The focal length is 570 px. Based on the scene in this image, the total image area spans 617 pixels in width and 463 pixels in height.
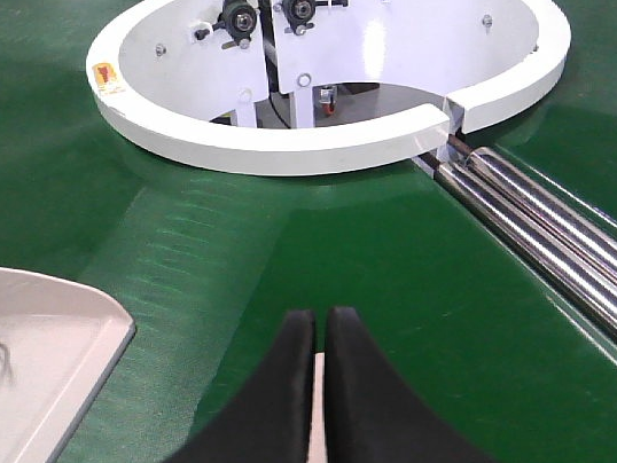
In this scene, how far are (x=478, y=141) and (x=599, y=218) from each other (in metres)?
0.158

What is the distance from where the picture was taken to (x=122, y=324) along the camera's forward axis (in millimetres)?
446

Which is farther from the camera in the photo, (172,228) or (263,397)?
(172,228)

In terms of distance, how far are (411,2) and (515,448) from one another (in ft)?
2.711

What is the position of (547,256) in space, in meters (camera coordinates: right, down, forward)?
(0.204, 0.021, 0.484)

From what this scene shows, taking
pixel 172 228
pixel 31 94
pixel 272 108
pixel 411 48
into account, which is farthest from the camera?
pixel 272 108

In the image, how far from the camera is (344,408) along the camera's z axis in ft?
0.283

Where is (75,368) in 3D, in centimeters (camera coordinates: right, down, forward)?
(-17.0, 10.0, 42.3)

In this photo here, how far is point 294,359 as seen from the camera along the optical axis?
9.4 cm

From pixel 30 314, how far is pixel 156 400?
5.38 inches

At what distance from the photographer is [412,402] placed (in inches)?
3.18

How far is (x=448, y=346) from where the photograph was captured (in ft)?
1.373

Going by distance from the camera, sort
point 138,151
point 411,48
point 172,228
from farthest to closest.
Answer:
point 411,48, point 138,151, point 172,228

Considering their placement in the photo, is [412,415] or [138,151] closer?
[412,415]

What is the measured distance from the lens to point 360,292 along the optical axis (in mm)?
462

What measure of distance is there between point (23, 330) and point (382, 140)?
35.6 centimetres

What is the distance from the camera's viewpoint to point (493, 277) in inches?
18.29

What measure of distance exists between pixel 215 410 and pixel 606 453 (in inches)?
9.83

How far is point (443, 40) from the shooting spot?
978 mm

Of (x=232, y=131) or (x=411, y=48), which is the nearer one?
(x=232, y=131)

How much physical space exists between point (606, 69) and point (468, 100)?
0.256 metres

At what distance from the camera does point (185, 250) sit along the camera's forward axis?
1.675 ft

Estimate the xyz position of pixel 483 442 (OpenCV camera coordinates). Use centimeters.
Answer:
(11.0, 13.4, 36.4)
